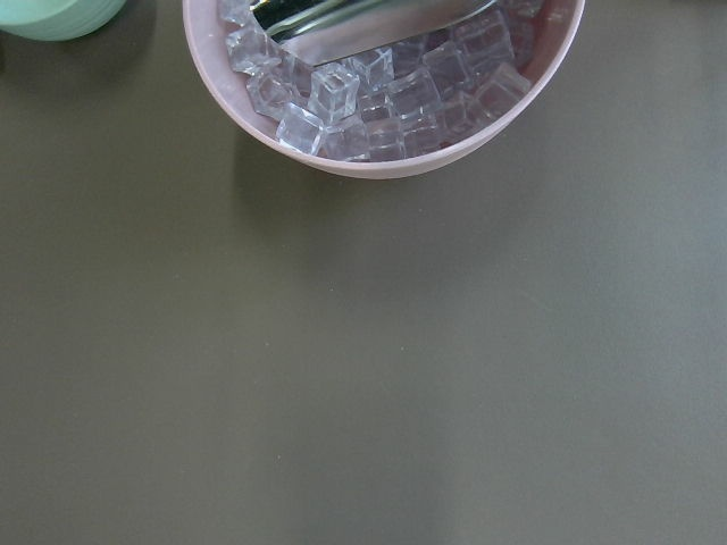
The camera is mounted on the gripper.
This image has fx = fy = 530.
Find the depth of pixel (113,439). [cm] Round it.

34 cm

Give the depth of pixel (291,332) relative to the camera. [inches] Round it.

13 in

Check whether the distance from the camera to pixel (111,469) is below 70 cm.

Yep

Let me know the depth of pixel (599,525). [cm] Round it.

30 cm

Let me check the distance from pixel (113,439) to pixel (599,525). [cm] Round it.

30 cm

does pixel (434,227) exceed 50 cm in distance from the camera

Nope

